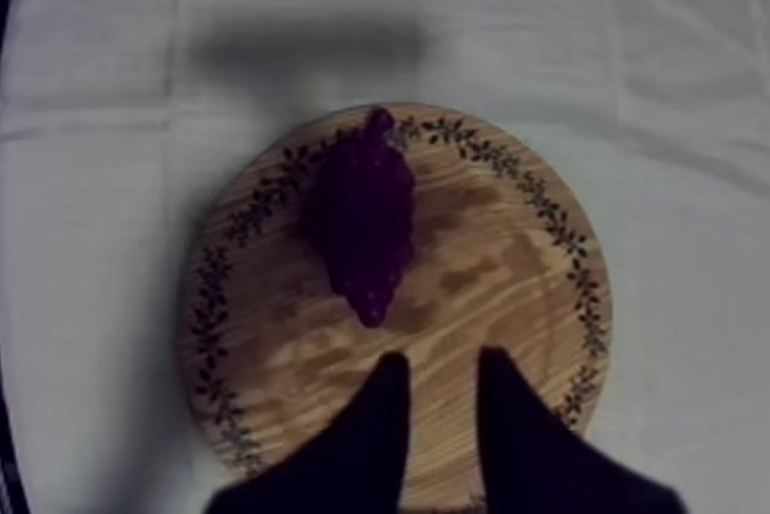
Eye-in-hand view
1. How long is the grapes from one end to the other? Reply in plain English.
around 11.3 cm
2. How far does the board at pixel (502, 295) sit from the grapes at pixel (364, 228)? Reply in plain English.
I'd say 12.4 cm.
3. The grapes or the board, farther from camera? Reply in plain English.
That's the board.
